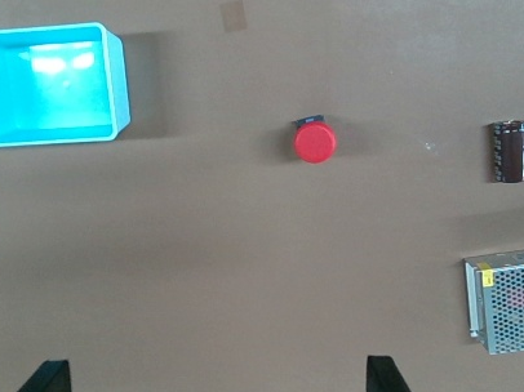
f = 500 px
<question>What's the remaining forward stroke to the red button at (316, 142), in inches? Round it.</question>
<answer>About 12 inches, forward only.</answer>
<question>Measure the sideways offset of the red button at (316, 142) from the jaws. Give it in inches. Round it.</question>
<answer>3 inches right, roughly.</answer>
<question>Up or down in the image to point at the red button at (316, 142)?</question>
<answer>Move the hand up.</answer>
